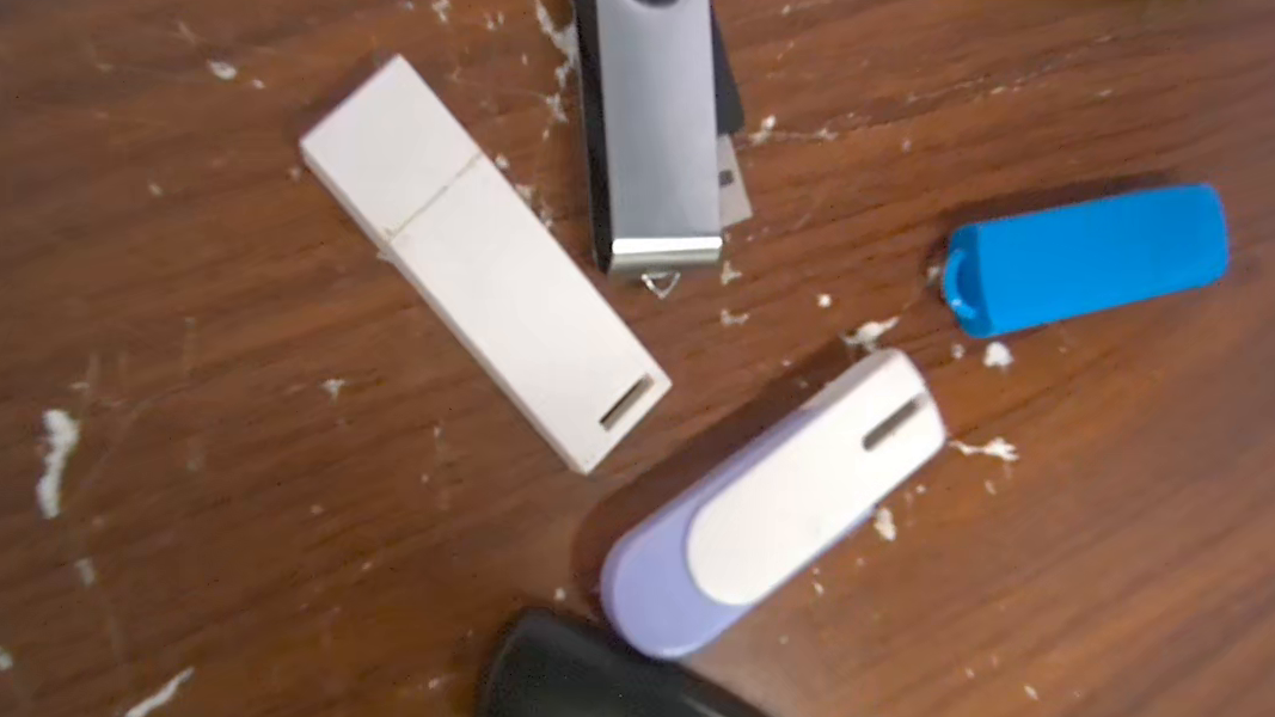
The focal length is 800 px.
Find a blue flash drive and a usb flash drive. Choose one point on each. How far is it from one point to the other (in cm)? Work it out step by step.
Blue flash drive: at (1054, 265), depth ≈ 13.9 cm
Usb flash drive: at (711, 553), depth ≈ 12.0 cm
Gap in the image plane ≈ 7.7 cm
Depth gap = 13.9 - 12.0 = 1.9 cm
Straight-line distance = √(gap in the image plane² + depth gap²) = √(7.7² + 1.9²) = 7.9 cm
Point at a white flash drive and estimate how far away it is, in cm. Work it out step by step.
Pixel: (393, 151)
Edge pixels: (345, 100), (628, 431)
Span in the image = √((628 - 345)² + (431 - 100)²) = 435 px
Actual span ≈ 5.9 cm
Distance = focal length · actual span / span in the image = 800 · 5.9 / 435 = 10.9 cm
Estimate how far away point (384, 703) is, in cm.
11.4
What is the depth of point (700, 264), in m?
0.12
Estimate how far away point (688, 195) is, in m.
0.12
